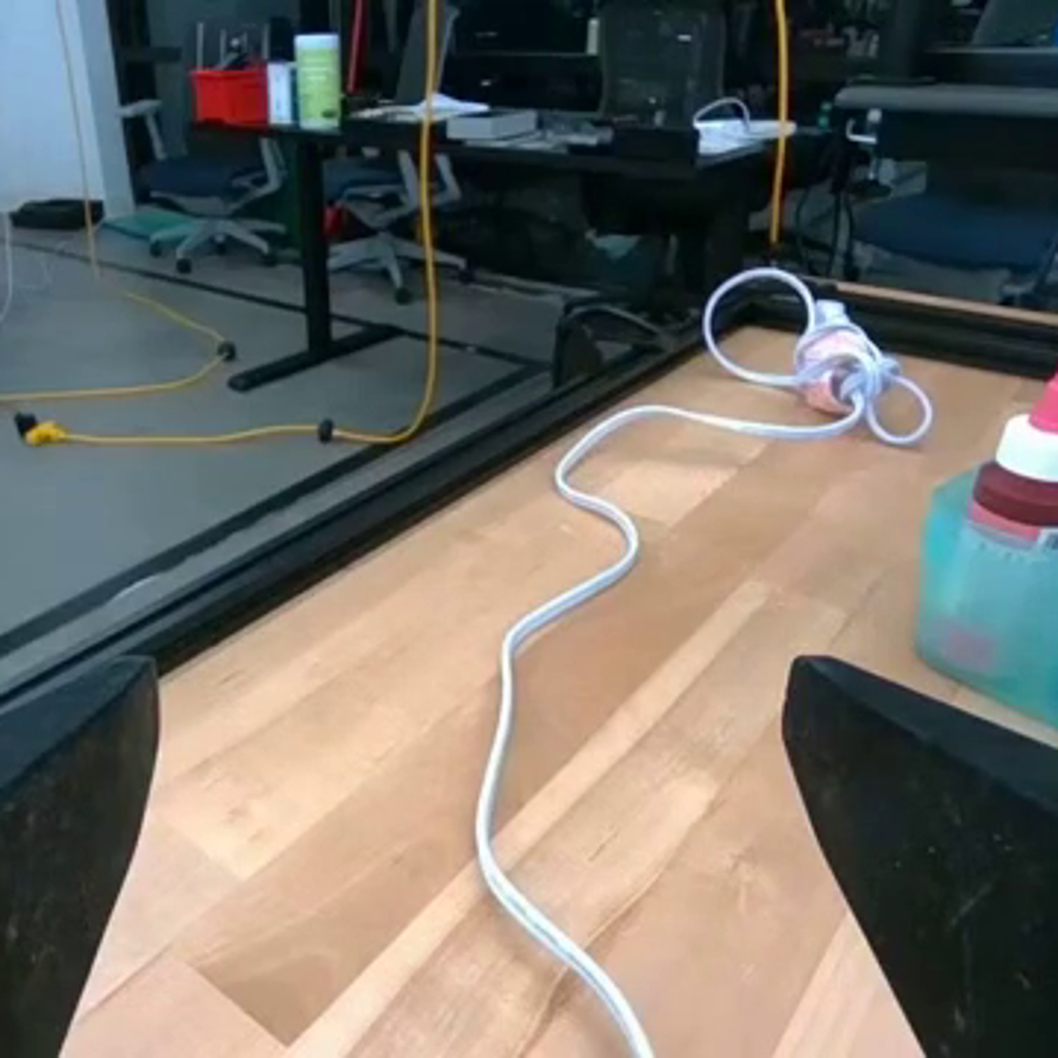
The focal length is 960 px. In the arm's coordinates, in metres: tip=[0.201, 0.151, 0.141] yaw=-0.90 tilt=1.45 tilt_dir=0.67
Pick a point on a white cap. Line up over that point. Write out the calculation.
White cap: pixel (1047, 456)
Spot straight below the gripper: below the image
Error right in the image ≈ 0.209 m
Error up in the image ≈ 0.207 m
Image right, in the arm's axes = (cos(yaw), sin(yaw)) = (cos(-0.90), sin(-0.90)) = (0.622, -0.783)
Image up, in the arm's axes = (-sin(yaw), cos(yaw)) = (0.783, 0.622)
Move = error right × image right + error up × image up = 0.209 × (0.622, -0.783) + 0.207 × (0.783, 0.622) = (0.292, -0.035) m
New position = tip + move = (0.201, 0.151) + (0.292, -0.035) = (0.493, 0.116) m
Length of the move = √(0.292² + (-0.035)²) = 0.294 m
Lined up before moving (within 0.02 m)? 0.294 ≥ 0.02, so no
